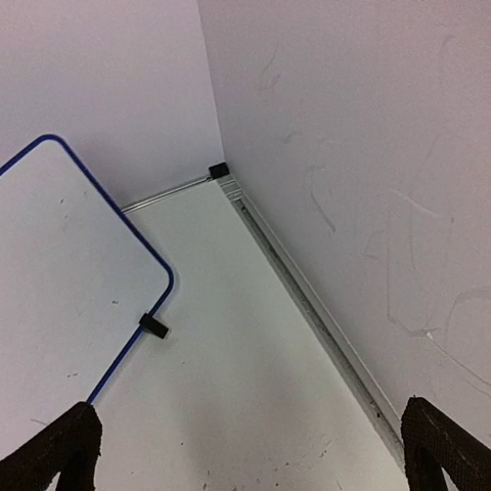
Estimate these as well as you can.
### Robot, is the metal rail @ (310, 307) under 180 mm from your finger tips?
no

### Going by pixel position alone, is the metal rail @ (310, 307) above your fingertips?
yes

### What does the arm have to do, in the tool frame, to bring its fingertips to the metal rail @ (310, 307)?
right 62 mm; down 136 mm; forward 240 mm

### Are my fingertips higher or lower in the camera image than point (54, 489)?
higher

